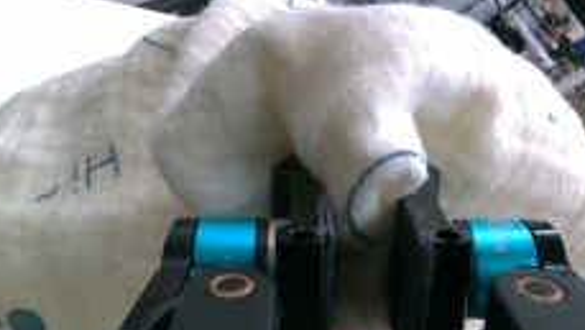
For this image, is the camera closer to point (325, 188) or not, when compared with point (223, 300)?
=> nope
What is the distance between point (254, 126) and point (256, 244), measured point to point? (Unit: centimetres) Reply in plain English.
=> Roughly 2.8 cm in a straight line.
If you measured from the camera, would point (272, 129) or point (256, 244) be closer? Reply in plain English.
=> That's point (256, 244).
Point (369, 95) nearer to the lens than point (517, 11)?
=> yep
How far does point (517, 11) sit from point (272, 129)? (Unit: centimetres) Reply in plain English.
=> That's roughly 477.2 cm.
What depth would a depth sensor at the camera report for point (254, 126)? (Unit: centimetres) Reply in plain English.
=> Maybe 10.3 cm.
